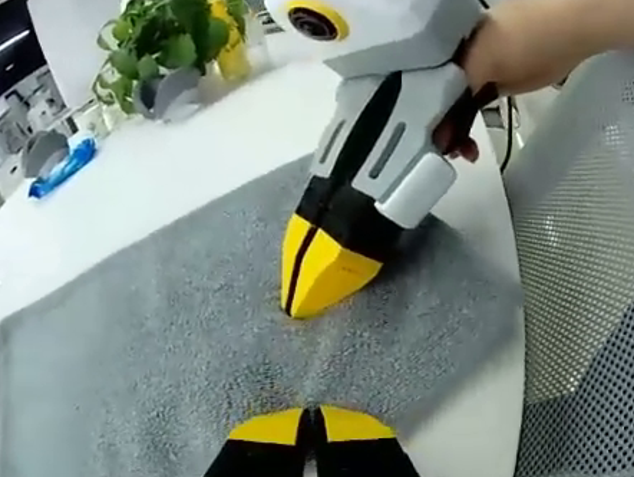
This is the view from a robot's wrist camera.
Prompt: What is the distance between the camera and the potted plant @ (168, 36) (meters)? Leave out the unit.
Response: 0.424

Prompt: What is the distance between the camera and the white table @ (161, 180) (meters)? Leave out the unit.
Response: 0.306

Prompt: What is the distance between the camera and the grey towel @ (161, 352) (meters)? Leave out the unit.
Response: 0.134

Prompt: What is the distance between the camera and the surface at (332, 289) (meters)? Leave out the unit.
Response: 0.135

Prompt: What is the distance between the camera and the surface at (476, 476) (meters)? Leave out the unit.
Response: 0.085

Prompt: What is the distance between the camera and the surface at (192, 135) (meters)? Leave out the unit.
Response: 0.384

